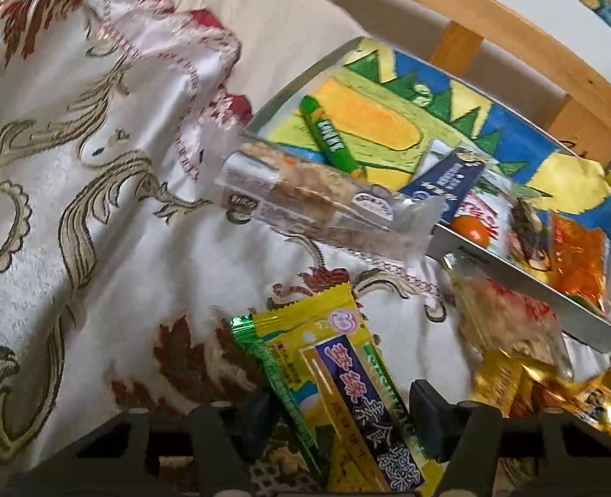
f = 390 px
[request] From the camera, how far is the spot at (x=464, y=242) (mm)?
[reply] about 240 mm
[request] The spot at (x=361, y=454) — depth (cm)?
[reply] about 12.2 cm
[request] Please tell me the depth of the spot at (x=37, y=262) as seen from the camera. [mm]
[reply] about 128 mm
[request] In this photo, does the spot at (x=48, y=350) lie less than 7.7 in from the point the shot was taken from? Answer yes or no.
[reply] yes
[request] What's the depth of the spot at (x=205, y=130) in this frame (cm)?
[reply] about 22.5 cm
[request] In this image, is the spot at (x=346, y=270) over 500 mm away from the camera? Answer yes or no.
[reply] no
